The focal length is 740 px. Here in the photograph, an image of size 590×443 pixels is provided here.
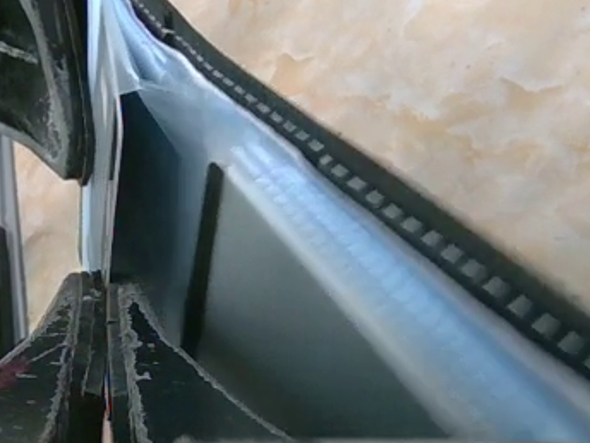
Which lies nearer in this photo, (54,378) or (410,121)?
(54,378)

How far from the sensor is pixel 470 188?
11.73 inches

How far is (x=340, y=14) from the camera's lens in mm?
409

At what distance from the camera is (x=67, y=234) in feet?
1.692

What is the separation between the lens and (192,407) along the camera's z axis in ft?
0.270

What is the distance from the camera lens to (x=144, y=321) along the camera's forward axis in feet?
0.364

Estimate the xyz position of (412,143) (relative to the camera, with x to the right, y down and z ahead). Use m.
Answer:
(0.047, -0.033, 0.328)

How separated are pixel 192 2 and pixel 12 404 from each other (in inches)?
19.99

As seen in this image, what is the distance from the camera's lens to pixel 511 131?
0.975 feet

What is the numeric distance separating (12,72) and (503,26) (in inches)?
8.10

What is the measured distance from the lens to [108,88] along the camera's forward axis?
157mm

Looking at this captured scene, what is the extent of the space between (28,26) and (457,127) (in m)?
0.180

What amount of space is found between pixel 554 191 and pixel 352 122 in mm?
110

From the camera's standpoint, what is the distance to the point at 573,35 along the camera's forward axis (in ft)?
0.979

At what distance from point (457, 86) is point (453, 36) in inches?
1.12

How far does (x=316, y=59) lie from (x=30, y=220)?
11.70 inches

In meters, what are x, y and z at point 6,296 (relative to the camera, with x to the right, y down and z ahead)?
(-0.212, 0.056, 0.520)

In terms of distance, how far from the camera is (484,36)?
32.8 centimetres

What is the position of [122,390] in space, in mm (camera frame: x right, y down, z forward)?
(-21, 20, 88)
